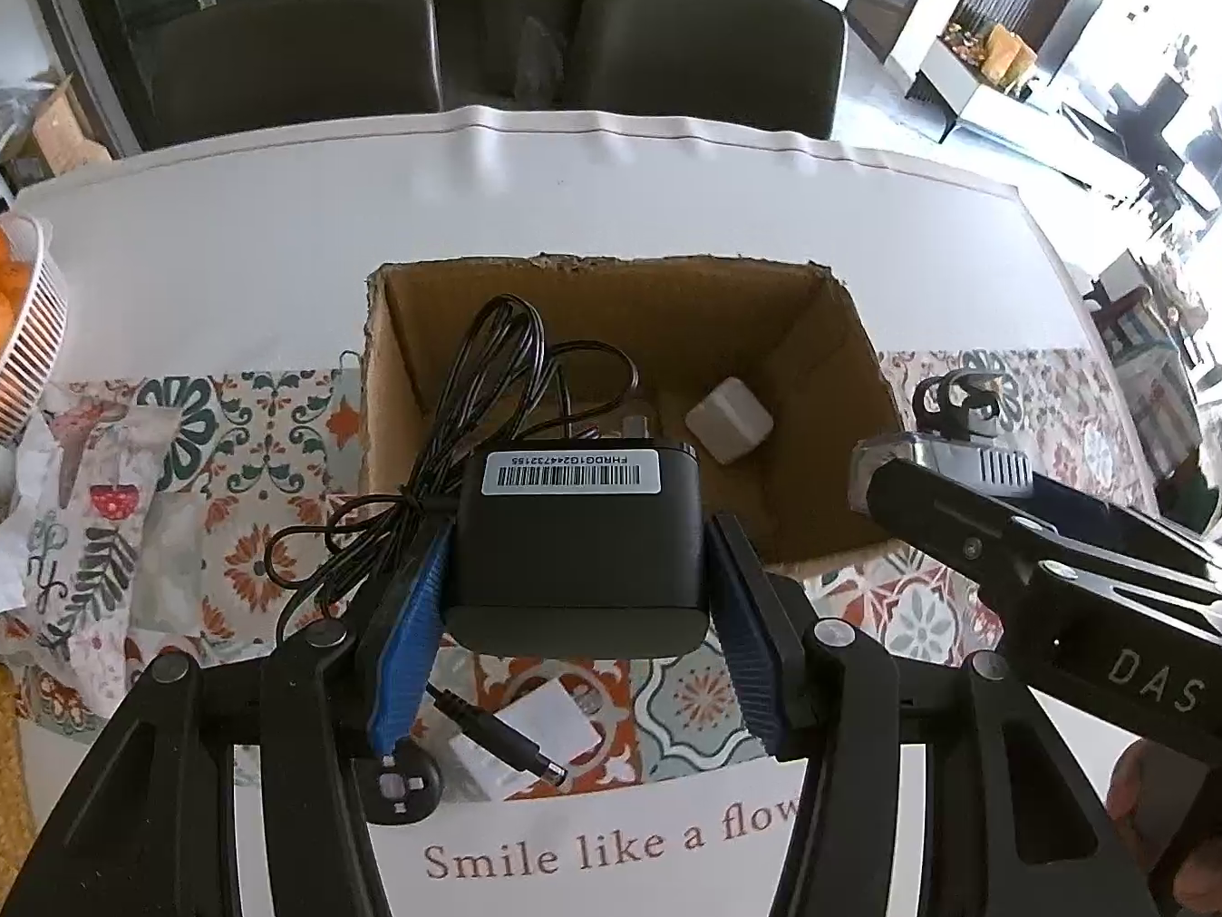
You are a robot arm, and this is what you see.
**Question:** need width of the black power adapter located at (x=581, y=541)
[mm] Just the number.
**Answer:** 49

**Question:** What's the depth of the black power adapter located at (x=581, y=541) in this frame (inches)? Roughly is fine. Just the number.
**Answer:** 4

